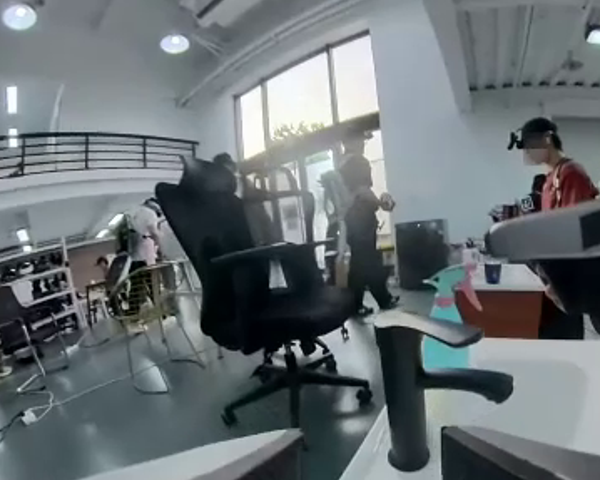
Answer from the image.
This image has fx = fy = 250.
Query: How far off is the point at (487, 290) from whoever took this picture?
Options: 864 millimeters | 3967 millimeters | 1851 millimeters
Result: 864 millimeters
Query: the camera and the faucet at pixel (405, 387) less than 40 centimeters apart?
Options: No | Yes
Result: Yes
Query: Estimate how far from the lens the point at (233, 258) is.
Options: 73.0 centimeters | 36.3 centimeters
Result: 73.0 centimeters
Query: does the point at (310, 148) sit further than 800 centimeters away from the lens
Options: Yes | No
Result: No
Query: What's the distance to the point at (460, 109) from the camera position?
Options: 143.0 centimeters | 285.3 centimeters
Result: 285.3 centimeters
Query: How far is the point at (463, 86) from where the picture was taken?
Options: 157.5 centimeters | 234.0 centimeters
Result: 234.0 centimeters
